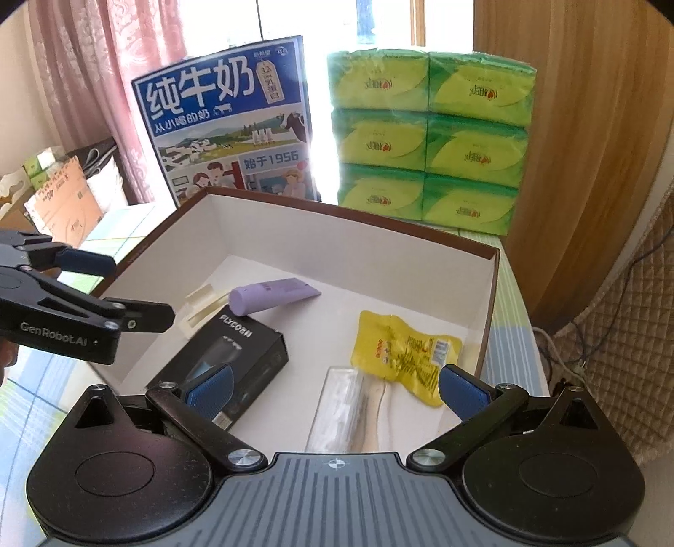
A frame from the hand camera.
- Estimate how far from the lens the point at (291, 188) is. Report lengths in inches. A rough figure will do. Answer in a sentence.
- The depth of the point at (291, 188) is 18 in.
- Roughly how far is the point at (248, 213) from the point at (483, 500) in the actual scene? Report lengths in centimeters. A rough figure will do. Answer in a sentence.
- The point at (248, 213) and the point at (483, 500) sit about 37 cm from each other.
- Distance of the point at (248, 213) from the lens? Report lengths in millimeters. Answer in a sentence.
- In this image, the depth of the point at (248, 213) is roughly 358 mm.
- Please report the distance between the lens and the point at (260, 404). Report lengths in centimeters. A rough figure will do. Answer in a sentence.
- Measured from the camera, the point at (260, 404) is 29 cm away.
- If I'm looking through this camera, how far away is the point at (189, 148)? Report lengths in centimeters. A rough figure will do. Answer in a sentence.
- The point at (189, 148) is at a depth of 37 cm.
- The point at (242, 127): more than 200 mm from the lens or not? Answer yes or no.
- yes
